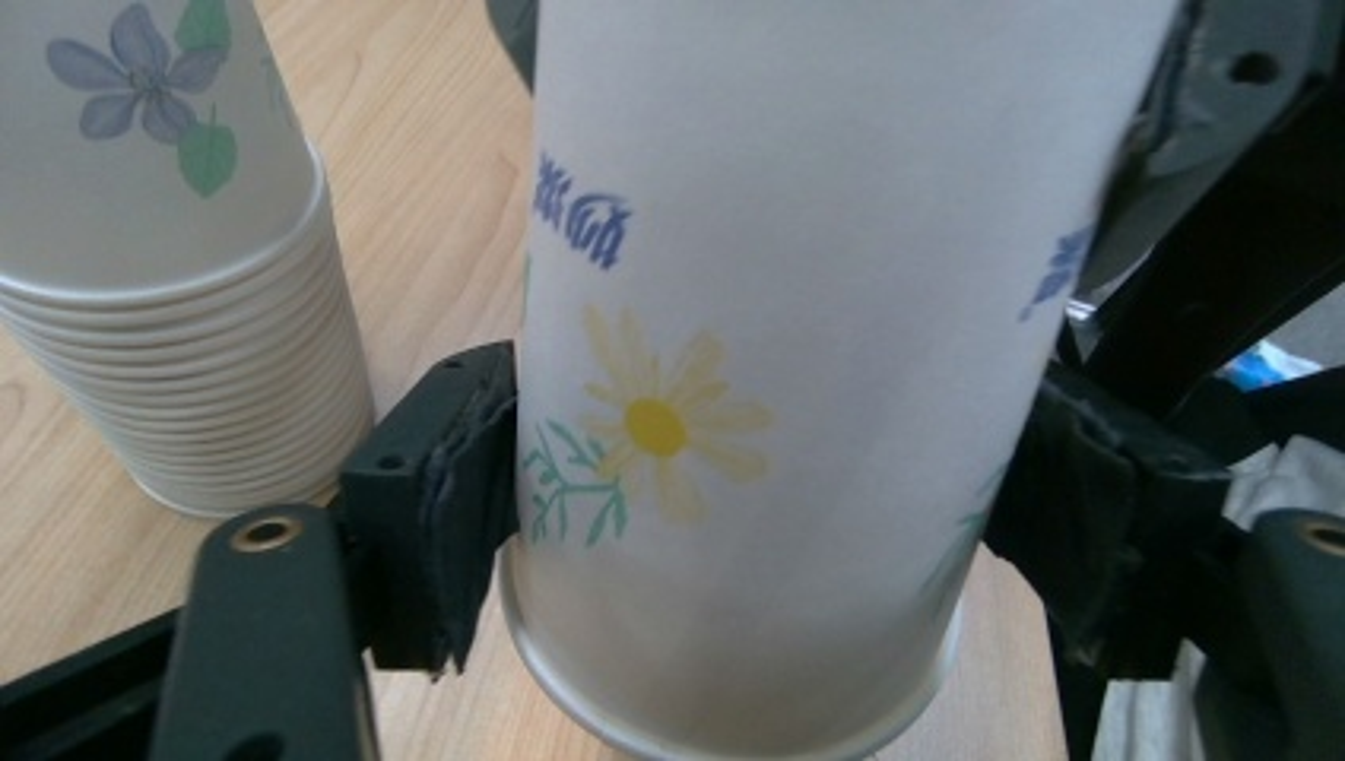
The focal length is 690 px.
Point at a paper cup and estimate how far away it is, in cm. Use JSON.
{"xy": [823, 166], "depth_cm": 5.1}
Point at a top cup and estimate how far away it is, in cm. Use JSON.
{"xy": [157, 179], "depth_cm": 12.4}
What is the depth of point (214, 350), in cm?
15.4
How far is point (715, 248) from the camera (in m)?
0.06
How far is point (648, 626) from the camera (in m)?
0.08
